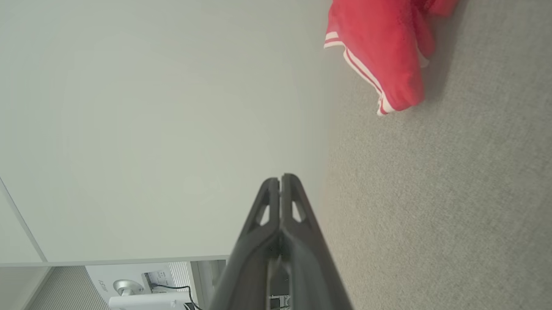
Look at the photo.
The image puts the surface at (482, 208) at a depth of 17 centimeters.
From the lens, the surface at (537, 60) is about 13 centimeters away.
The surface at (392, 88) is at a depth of 20 centimeters.
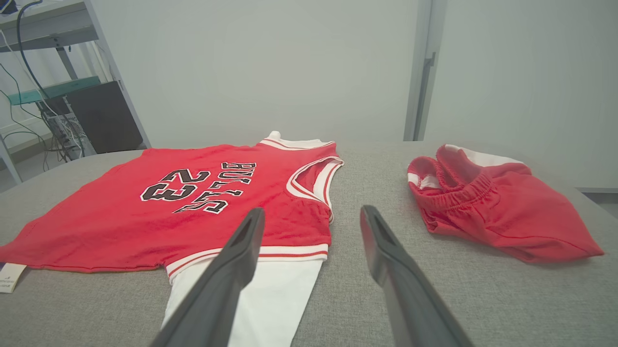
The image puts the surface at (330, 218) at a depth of 27 centimeters.
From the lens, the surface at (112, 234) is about 28 centimeters away.
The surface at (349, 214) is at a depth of 28 centimeters.
